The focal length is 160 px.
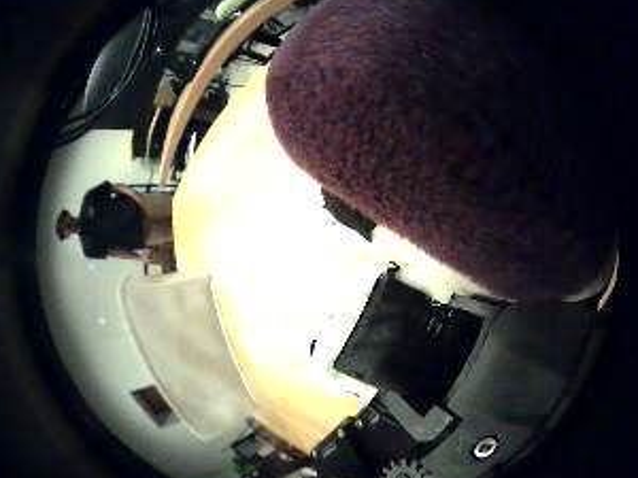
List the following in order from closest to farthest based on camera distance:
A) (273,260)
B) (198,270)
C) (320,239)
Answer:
(320,239), (273,260), (198,270)

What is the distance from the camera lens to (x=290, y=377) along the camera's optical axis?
145 millimetres

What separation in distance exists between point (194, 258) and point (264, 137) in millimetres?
320

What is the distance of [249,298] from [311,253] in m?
0.110

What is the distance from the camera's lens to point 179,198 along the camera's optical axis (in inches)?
15.92

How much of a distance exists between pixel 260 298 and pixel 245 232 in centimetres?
7.1

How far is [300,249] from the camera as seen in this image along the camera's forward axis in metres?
0.119

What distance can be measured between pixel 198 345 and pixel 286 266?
0.230 meters

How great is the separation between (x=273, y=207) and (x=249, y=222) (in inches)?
1.58

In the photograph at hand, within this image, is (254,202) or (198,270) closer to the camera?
(254,202)

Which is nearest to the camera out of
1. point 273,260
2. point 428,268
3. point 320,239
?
point 428,268

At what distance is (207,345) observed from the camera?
0.653 feet

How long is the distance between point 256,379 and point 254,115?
1.260 ft

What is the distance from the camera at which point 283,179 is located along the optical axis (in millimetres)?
124

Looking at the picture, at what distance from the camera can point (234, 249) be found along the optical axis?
0.180m

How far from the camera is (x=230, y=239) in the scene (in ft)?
0.608

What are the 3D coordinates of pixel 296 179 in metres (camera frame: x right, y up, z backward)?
(-0.017, 0.045, -0.116)

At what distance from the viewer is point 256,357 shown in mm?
185

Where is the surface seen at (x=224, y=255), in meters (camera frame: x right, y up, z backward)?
(-0.129, -0.023, -0.201)

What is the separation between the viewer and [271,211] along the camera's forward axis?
0.136 metres

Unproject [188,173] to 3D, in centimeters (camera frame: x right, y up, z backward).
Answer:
(-34.9, 17.6, -33.5)

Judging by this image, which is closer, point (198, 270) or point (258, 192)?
point (258, 192)
